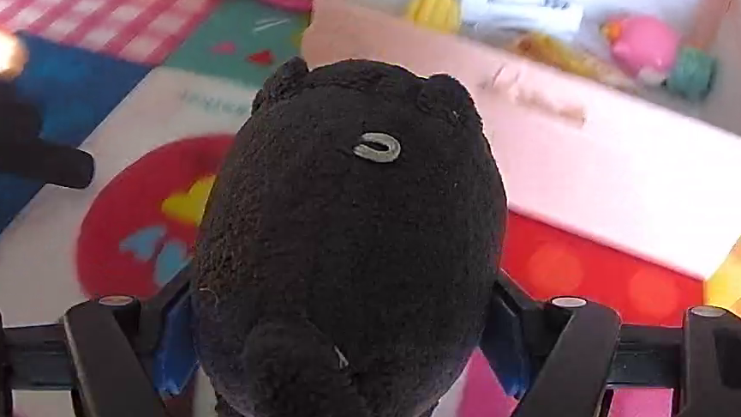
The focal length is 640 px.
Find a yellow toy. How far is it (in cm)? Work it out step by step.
Position in the image: (435, 9)
Opposite edges: (409, 0), (460, 17)
Size in pixels = √((460 - 409)² + (17 - 0)²) = 54 px
Actual size ≈ 2.8 cm
Distance = focal length × actual size / size in pixels = 640 × 2.8 / 54 = 33.2 cm
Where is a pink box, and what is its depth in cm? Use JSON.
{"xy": [632, 159], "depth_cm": 22.6}
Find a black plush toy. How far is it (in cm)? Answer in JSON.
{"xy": [349, 227], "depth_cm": 9.7}
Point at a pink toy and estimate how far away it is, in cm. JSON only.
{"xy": [645, 47], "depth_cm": 33.1}
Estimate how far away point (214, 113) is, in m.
0.31
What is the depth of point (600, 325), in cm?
8.5
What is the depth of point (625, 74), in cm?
34.1
